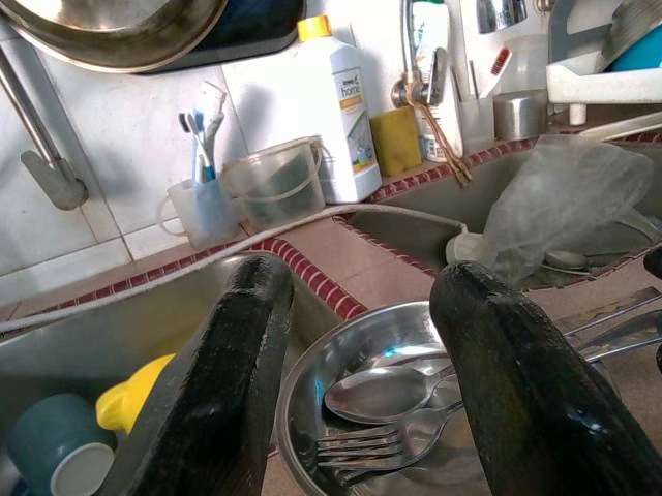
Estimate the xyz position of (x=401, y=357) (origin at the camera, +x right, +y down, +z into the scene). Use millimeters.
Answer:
(38, 61, 228)

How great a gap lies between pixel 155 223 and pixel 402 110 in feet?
1.230

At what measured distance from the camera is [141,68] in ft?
1.497

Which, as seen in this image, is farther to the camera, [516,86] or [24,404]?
[516,86]

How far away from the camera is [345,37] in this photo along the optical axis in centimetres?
56.8

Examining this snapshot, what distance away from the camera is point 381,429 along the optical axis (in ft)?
0.618

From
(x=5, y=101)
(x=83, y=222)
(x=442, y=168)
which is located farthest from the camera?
(x=442, y=168)

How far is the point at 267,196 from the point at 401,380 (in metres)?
0.304

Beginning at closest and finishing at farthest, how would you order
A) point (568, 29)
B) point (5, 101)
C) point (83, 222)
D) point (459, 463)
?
point (459, 463)
point (5, 101)
point (83, 222)
point (568, 29)

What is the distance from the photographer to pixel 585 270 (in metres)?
0.522

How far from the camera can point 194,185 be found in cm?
48.5

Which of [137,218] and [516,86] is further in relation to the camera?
[516,86]

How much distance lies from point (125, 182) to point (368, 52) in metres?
0.370

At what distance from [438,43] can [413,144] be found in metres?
0.137

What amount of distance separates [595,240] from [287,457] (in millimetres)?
522

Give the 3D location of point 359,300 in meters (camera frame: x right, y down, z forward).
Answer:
(0.020, 0.041, 0.317)

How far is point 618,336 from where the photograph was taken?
0.176 metres

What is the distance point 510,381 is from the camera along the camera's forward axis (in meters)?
0.066

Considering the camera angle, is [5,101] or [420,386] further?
[5,101]

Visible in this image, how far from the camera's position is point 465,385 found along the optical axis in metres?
0.087

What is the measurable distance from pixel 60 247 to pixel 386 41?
508 millimetres

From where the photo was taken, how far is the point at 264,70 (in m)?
0.538

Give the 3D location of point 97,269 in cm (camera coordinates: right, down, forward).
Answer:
(-29.6, 2.9, 52.1)
